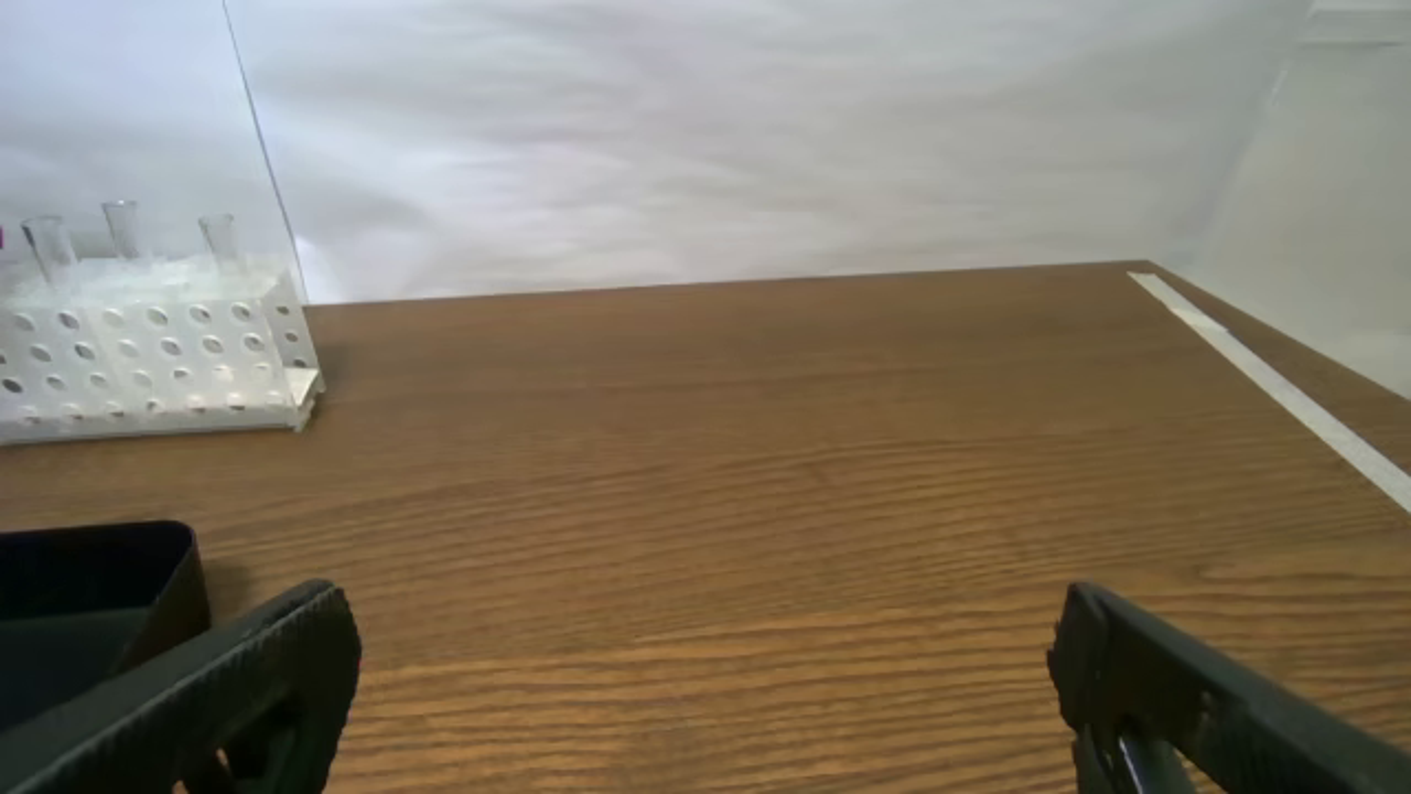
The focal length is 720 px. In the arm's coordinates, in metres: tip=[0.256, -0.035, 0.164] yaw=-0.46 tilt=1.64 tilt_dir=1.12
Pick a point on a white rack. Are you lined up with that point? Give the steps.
White rack: at (164, 349)
Where the gripper would land, going straight down: below the picture
Gap right in the picture ~ -0.322 m
Gap up in the picture ~ 0.269 m
Picture right, in the arm's axes = (cos(yaw), sin(yaw)) = (cos(-0.46), sin(-0.46)) = (0.896, -0.444)
Picture up, in the arm's axes = (-sin(yaw), cos(yaw)) = (0.444, 0.896)
Move = gap right * picture right + gap up * picture up = -0.322 * (0.896, -0.444) + 0.269 * (0.444, 0.896) = (-0.169, 0.384) m
Goal = tip + move = (0.256, -0.035) + (-0.169, 0.384) = (0.087, 0.349) m
Distance to move = sqrt((-0.169)**2 + 0.384**2) = 0.420 m
Lined up (within 0.02 m)? 0.420 >= 0.02, so no
